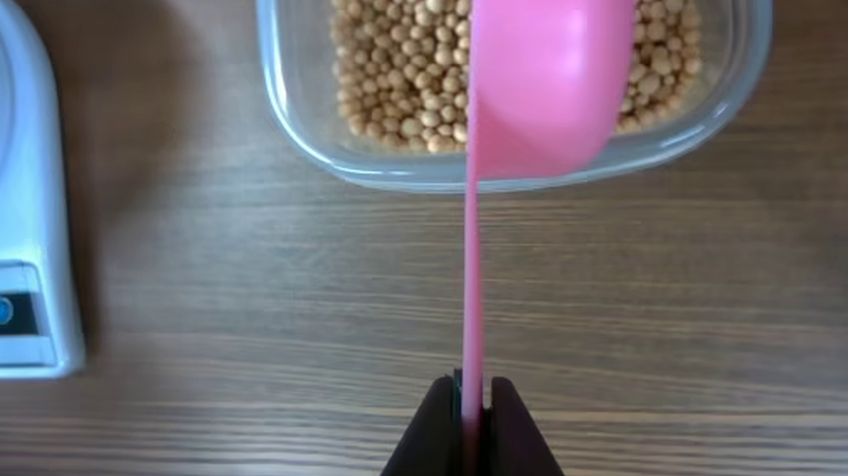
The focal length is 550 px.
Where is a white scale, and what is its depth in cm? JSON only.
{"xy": [10, 317], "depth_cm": 27.9}
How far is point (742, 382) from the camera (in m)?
0.224
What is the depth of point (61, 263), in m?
0.277
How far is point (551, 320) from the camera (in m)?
0.240
